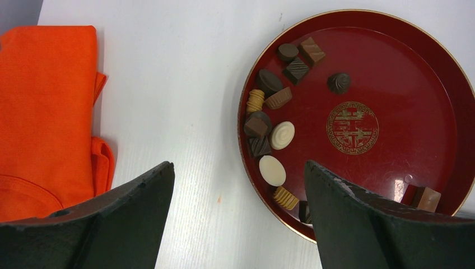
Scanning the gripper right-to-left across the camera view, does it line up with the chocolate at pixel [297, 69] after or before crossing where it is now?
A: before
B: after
A
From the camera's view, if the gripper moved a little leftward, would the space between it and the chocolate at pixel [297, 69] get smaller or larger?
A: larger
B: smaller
A
